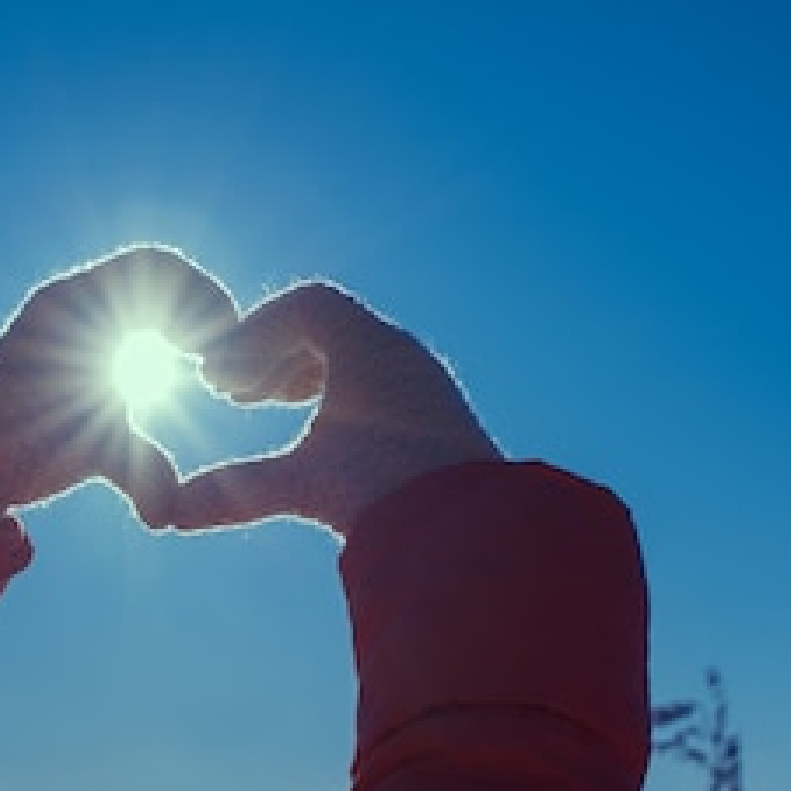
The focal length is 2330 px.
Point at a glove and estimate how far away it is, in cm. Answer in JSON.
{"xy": [348, 421], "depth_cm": 88.5}
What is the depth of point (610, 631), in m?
0.813
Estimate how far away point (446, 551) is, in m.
0.820
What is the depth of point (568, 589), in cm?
81.2
